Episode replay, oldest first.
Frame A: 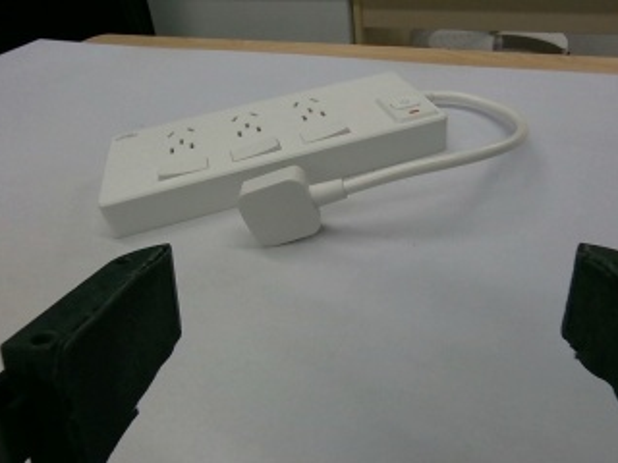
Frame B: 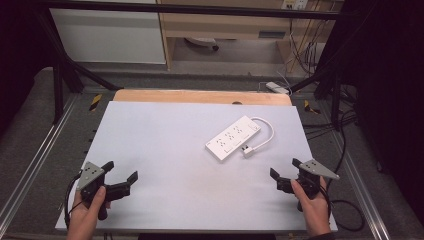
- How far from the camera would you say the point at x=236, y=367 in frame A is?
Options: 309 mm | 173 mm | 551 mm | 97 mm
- 173 mm
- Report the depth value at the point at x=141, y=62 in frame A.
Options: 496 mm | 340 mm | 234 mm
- 496 mm
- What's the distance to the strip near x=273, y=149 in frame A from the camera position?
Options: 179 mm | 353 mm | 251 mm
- 251 mm
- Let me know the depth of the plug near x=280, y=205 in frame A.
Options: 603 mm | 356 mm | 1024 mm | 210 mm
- 210 mm
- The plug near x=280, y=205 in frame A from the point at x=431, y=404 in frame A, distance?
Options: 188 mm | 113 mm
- 113 mm
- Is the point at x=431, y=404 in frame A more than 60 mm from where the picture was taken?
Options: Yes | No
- Yes
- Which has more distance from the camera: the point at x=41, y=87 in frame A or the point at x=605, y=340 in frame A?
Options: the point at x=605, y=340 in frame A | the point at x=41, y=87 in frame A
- the point at x=41, y=87 in frame A
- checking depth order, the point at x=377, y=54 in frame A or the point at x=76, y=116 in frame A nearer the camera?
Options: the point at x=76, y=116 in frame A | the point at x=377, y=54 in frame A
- the point at x=76, y=116 in frame A
